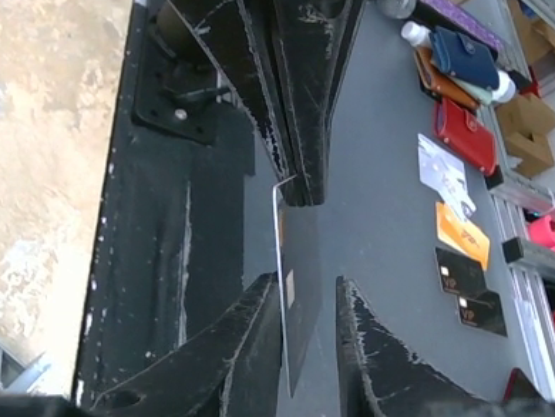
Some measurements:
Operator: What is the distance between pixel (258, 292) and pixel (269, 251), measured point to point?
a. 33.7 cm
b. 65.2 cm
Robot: a
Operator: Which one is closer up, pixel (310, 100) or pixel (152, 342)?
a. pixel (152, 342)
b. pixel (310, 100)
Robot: b
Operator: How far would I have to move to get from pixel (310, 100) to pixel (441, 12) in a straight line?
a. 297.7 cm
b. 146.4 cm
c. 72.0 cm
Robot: c
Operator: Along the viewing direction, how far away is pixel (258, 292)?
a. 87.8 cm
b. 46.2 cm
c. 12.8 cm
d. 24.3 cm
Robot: c
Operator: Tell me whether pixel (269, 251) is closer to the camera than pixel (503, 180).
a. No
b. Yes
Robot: b
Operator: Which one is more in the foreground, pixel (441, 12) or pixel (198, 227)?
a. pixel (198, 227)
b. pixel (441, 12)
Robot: a
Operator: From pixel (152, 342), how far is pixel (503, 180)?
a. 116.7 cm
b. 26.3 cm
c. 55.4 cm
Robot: c
